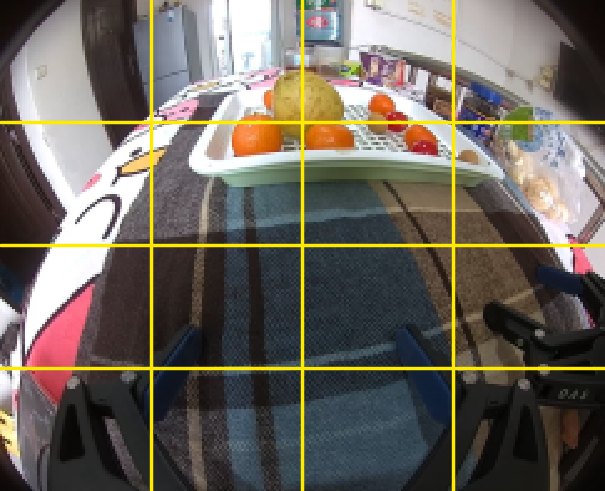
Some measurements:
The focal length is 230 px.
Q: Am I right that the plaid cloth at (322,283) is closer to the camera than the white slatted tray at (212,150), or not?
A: Yes.
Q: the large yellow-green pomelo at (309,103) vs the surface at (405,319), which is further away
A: large yellow-green pomelo at (309,103)
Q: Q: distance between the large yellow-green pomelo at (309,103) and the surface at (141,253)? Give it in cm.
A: 18.0
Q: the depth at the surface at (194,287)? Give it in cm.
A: 12.7
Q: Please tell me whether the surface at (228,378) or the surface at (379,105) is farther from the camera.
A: surface at (379,105)
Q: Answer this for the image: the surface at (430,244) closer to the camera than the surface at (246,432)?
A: No.
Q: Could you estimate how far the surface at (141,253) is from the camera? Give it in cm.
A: 14.2
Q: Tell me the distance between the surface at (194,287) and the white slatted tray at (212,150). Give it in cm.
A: 11.8
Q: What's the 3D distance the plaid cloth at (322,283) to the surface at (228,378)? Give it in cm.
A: 7.1
